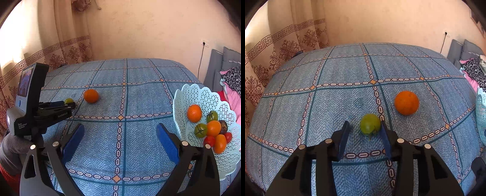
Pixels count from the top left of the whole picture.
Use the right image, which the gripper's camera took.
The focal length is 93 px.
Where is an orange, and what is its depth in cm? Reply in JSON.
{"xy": [407, 102], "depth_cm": 12.2}
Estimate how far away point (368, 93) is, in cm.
16.6
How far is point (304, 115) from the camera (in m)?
0.131
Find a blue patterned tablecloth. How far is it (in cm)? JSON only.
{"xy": [341, 105], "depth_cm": 14.7}
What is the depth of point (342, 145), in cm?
8.0
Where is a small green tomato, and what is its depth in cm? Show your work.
Location: (370, 123)
Edges: (362, 133), (377, 116)
Apparent size = √((377 − 362)² + (133 − 116)²) = 23 px
Physical size ≈ 3.0 cm
Distance = focal length × physical size / apparent size = 93 × 3.0 / 23 = 12.1 cm
